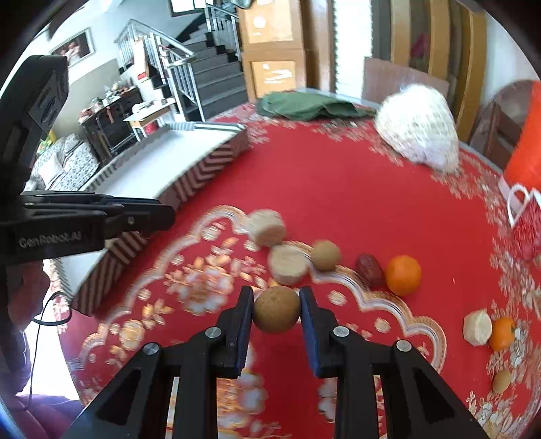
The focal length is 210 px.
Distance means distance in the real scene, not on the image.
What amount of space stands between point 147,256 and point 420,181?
0.36 m

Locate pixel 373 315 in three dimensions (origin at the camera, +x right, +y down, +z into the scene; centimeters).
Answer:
(8.0, 6.0, 14.3)

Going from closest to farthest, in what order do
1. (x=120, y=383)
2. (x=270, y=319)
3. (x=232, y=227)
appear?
(x=120, y=383) < (x=270, y=319) < (x=232, y=227)

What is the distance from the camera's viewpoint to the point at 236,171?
268 millimetres

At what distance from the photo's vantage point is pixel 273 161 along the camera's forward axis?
0.27 meters

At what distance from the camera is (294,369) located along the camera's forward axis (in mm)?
127

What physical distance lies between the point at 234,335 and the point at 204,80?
2993 mm

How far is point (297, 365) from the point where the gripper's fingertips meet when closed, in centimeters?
5.6

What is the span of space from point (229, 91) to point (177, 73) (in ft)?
3.03

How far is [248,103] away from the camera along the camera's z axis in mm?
458

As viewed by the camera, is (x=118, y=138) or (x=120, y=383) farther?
(x=118, y=138)

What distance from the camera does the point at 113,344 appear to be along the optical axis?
140 millimetres

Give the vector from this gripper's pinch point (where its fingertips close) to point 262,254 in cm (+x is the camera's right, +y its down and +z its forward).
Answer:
(-0.9, -2.3, 5.8)

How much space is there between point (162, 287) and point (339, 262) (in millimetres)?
165

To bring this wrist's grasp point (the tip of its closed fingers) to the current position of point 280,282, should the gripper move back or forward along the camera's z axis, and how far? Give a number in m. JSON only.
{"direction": "forward", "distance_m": 0.037}

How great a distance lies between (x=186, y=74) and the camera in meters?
1.39

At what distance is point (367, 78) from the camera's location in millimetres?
639

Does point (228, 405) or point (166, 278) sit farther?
point (166, 278)

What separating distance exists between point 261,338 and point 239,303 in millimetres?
59

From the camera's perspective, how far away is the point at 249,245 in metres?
0.19

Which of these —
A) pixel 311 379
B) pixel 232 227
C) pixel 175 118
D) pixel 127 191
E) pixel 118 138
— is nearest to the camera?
pixel 311 379

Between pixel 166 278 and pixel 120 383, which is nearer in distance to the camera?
pixel 120 383

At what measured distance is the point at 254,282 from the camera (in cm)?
17.2

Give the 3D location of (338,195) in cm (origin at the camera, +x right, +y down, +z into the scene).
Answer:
(7.5, -5.0, 22.3)

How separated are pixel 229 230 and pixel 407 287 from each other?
0.562ft

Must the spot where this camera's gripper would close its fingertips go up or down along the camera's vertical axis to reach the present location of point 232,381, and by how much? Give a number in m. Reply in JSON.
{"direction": "down", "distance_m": 0.067}

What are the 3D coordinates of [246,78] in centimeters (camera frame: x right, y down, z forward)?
(-14.9, -95.6, 95.4)
